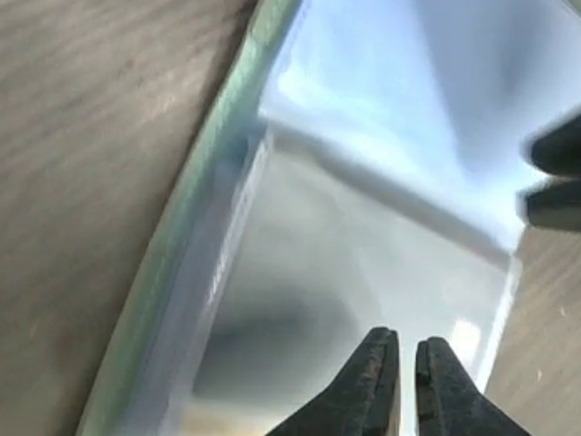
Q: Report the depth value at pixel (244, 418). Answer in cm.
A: 14.2
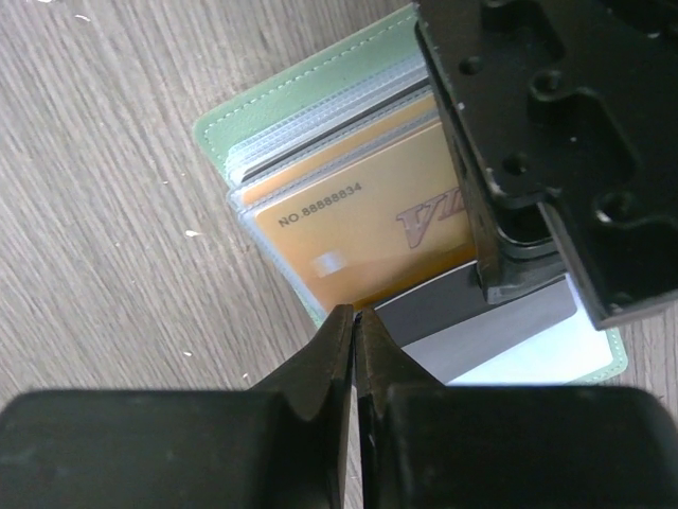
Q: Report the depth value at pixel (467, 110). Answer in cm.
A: 6.8
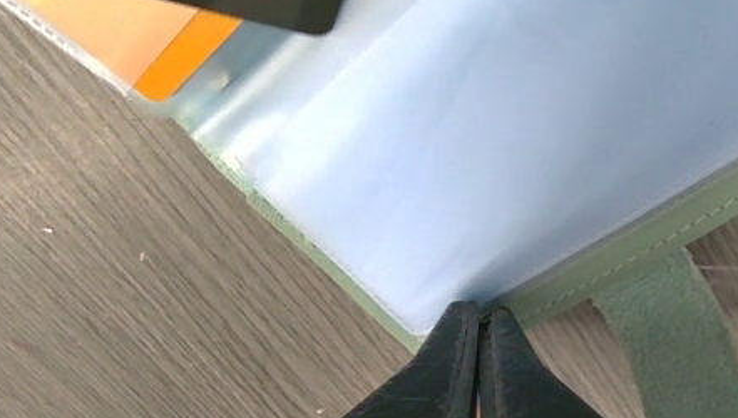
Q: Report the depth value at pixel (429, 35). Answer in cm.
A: 11.9
